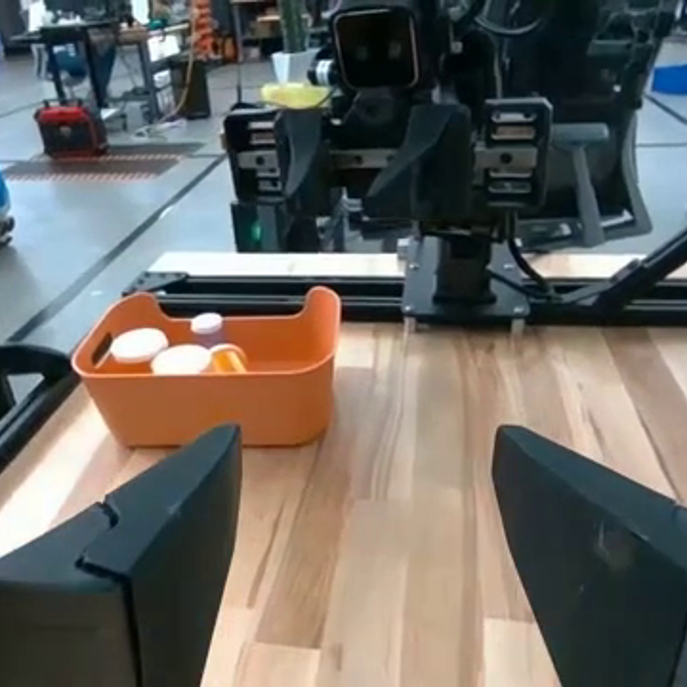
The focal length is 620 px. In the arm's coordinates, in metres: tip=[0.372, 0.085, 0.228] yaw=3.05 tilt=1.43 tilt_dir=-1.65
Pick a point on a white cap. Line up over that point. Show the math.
White cap: at (186, 359)
Going straight down, the gripper lands: below the image
Gap right in the image ≈ -0.131 m
Gap up in the image ≈ 0.328 m
Image right, in the arm's axes = (cos(yaw), sin(yaw)) = (cos(3.05), sin(3.05)) = (-0.996, 0.091)
Image up, in the arm's axes = (-sin(yaw), cos(yaw)) = (-0.091, -0.996)
Move = gap right · image right + gap up · image up = -0.131 · (-0.996, 0.091) + 0.328 · (-0.091, -0.996) = (0.101, -0.339) m
Goal = tip + move = (0.372, 0.085) + (0.101, -0.339) = (0.473, -0.254) m
Length of the move = √(0.101² + (-0.339)²) = 0.354 m
Lined up to begin with (within 0.02 m)? 0.354 ≥ 0.02, so no
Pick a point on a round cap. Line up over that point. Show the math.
Round cap: at (207, 323)
Going straight down, the gripper lands: below the image
Gap right in the image ≈ -0.125 m
Gap up in the image ≈ 0.389 m
Image right, in the arm's axes = (cos(yaw), sin(yaw)) = (cos(3.05), sin(3.05)) = (-0.996, 0.091)
Image up, in the arm's axes = (-sin(yaw), cos(yaw)) = (-0.091, -0.996)
Move = gap right · image right + gap up · image up = -0.125 · (-0.996, 0.091) + 0.389 · (-0.091, -0.996) = (0.089, -0.399) m
Goal = tip + move = (0.372, 0.085) + (0.089, -0.399) = (0.461, -0.314) m
Length of the move = √(0.089² + (-0.399)²) = 0.409 m
Lined up to begin with (within 0.02 m)? 0.409 ≥ 0.02, so no
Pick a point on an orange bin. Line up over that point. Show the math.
Orange bin: at (159, 409)
Going straight down, the gripper lands: below the image
Gap right in the image ≈ -0.149 m
Gap up in the image ≈ 0.296 m
Image right, in the arm's axes = (cos(yaw), sin(yaw)) = (cos(3.05), sin(3.05)) = (-0.996, 0.091)
Image up, in the arm's axes = (-sin(yaw), cos(yaw)) = (-0.091, -0.996)
Move = gap right · image right + gap up · image up = -0.149 · (-0.996, 0.091) + 0.296 · (-0.091, -0.996) = (0.121, -0.308) m
Goal = tip + move = (0.372, 0.085) + (0.121, -0.308) = (0.493, -0.223) m
Length of the move = √(0.121² + (-0.308)²) = 0.331 m
Lined up to begin with (within 0.02 m)? 0.331 ≥ 0.02, so no
